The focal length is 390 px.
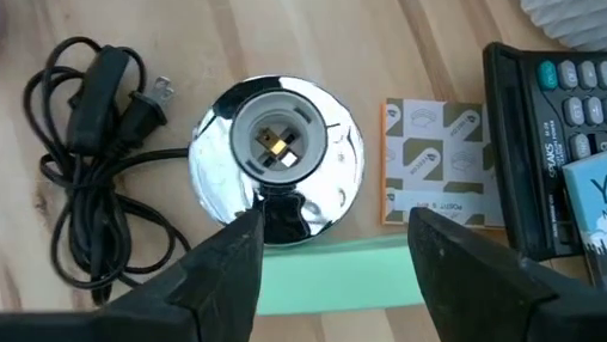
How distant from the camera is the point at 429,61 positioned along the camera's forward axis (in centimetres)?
24.5

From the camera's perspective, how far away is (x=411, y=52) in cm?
24.5

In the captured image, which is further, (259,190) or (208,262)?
(259,190)

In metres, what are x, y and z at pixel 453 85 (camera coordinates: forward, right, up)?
(0.244, 0.093, 0.053)

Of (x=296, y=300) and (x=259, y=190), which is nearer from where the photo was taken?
(x=296, y=300)

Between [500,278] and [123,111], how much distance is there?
0.217 meters

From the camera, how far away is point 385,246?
0.611 ft

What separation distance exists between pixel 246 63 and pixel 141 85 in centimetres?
6.2

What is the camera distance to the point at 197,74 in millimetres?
234

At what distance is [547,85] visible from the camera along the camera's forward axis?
8.53 inches

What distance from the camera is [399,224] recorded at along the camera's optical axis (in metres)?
0.225

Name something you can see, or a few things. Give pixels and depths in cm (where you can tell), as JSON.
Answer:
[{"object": "flat mint-green block", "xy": [331, 276], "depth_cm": 18.5}, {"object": "black calculator", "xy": [577, 96], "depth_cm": 22.3}, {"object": "round chrome lamp socket", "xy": [277, 158]}, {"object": "printed square card", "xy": [439, 163], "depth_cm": 23.2}]

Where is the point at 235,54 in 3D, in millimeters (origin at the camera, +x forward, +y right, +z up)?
(237, -41, 71)

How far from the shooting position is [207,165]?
0.209 m

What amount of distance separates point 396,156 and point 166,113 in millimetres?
137

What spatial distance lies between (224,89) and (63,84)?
0.307ft

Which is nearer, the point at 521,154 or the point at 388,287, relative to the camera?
the point at 388,287

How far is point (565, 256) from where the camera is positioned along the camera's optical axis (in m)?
0.208
